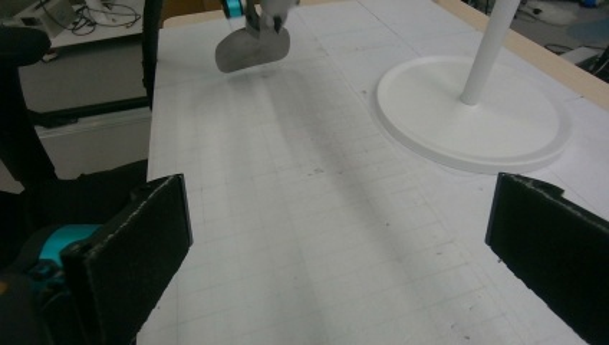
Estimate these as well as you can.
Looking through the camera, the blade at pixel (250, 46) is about 0.37 metres away.
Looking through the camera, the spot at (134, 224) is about 0.07 metres away.
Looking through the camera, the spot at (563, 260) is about 0.07 metres away.
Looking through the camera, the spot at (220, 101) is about 0.39 metres away.
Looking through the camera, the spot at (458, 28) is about 0.51 metres away.
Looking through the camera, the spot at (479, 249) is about 0.24 metres away.
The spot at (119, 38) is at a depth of 1.95 metres.
